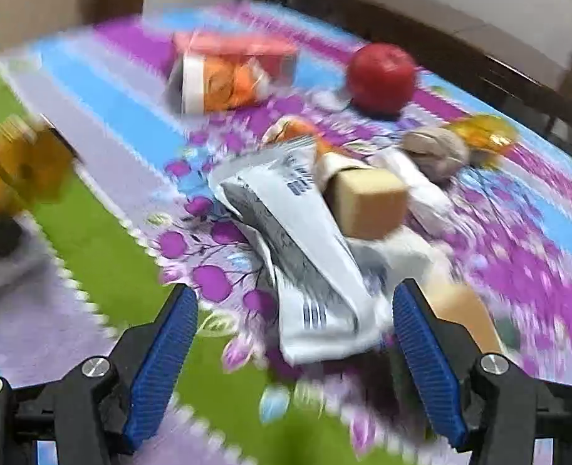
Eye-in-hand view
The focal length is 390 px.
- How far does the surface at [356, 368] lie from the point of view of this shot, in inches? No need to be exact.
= 7
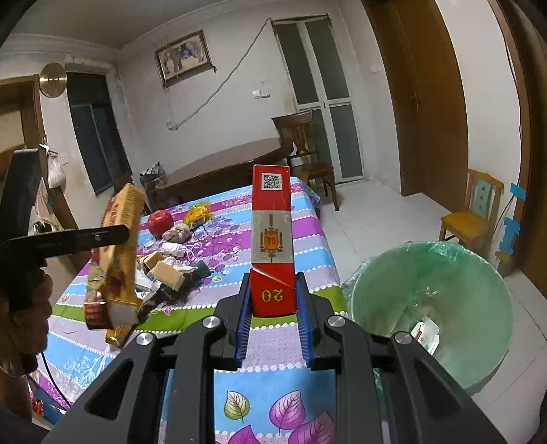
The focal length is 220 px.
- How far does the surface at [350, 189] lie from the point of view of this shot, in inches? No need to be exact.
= 101
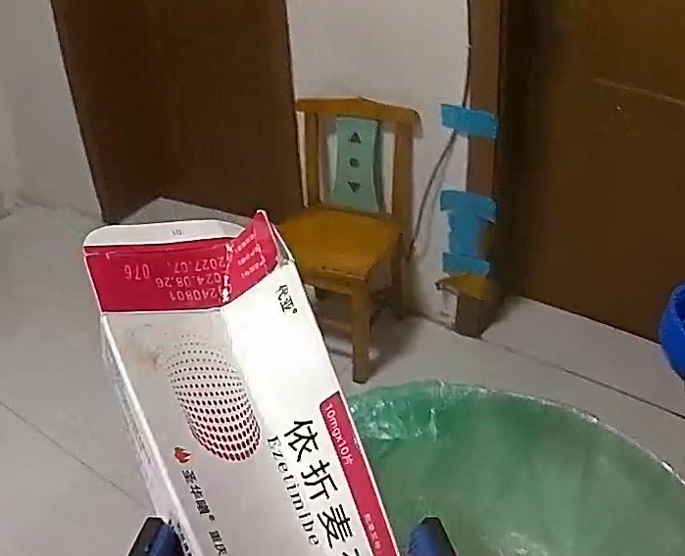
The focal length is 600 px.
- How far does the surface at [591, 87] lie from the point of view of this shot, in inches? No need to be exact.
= 52
